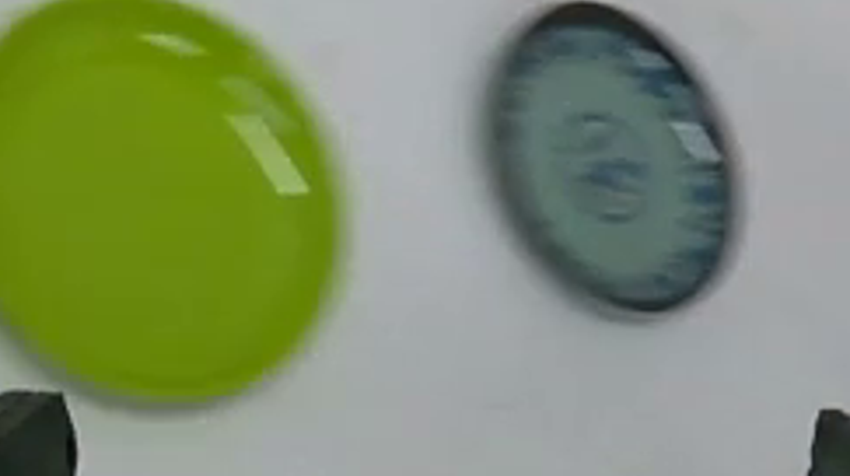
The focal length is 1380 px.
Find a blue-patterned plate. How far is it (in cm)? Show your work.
Pixel: (613, 166)
Edge pixels: (540, 19), (682, 304)
Size in the image = sqrt((682 - 540)^2 + (304 - 19)^2) = 318 px
True size: about 14.8 cm
Depth = focal length * true size / size in the image = 1380 * 14.8 / 318 = 64.2 cm
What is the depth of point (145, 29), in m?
0.51
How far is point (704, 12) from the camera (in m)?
0.73
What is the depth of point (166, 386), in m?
0.47
